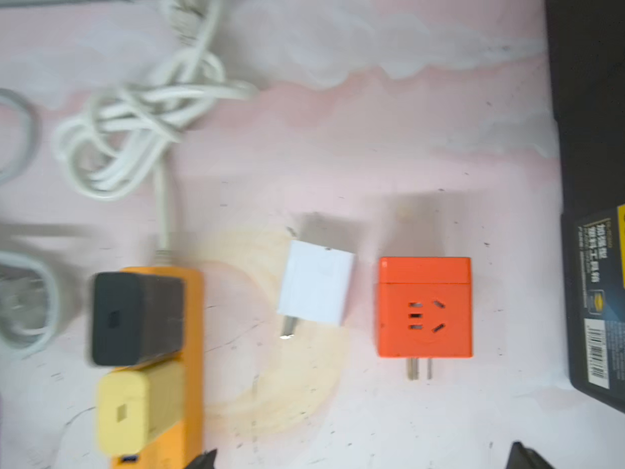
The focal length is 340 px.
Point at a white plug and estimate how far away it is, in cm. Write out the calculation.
Pixel: (315, 291)
Edge pixels: (281, 287), (346, 300)
Size in pixels = √((346 - 281)² + (300 - 287)²) = 66 px
Actual size ≈ 4.7 cm
Depth = focal length × actual size / size in pixels = 340 × 4.7 / 66 = 24.2 cm
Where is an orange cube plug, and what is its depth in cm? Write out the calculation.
Pixel: (425, 307)
Edge pixels: (376, 317), (471, 316)
Size in pixels = √((471 - 376)² + (317 - 316)²) = 95 px
Actual size ≈ 6.0 cm
Depth = focal length × actual size / size in pixels = 340 × 6.0 / 95 = 21.5 cm
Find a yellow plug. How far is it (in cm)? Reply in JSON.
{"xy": [141, 406], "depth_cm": 19.3}
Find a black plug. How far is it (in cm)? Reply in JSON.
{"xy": [134, 317], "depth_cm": 18.7}
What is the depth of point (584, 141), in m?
0.23
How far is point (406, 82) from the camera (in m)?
0.28
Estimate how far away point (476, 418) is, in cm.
26.9
